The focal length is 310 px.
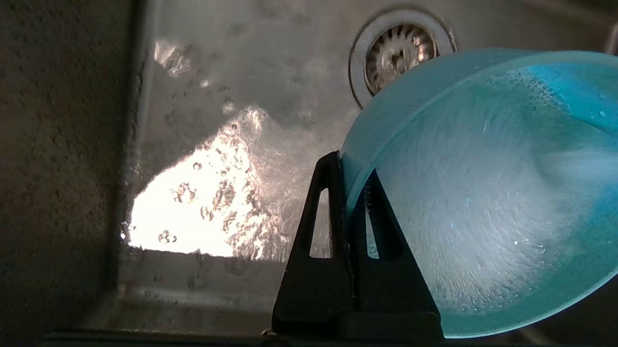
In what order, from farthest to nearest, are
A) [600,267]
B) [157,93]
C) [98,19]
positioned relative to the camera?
[157,93], [98,19], [600,267]

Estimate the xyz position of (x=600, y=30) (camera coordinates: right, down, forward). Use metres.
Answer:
(0.297, -0.151, 0.320)

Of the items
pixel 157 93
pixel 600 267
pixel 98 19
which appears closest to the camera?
pixel 600 267

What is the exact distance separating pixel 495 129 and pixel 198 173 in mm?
228

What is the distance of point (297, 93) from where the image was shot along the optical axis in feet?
0.93

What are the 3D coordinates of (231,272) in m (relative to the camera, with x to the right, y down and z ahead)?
(-0.077, 0.093, 0.307)

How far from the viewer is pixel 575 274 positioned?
0.12 m

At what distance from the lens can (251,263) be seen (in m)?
0.31

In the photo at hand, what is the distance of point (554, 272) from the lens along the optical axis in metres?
0.13

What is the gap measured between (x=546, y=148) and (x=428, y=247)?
6.7 cm

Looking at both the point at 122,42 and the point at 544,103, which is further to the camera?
the point at 122,42

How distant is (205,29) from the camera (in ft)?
0.84

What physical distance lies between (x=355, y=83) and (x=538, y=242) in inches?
8.02

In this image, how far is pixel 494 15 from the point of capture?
11.93 inches

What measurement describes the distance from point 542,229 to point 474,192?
3.1 centimetres

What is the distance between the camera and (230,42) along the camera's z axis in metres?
0.26

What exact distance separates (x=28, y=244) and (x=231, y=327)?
0.590 feet

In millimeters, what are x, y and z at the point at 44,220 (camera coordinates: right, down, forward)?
(-145, 23, 170)

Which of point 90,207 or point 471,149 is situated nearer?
point 471,149

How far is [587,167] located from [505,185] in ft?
0.10

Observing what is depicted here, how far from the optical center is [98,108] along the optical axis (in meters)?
0.21

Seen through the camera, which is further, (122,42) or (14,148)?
(122,42)

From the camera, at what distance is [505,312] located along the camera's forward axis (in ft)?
0.42
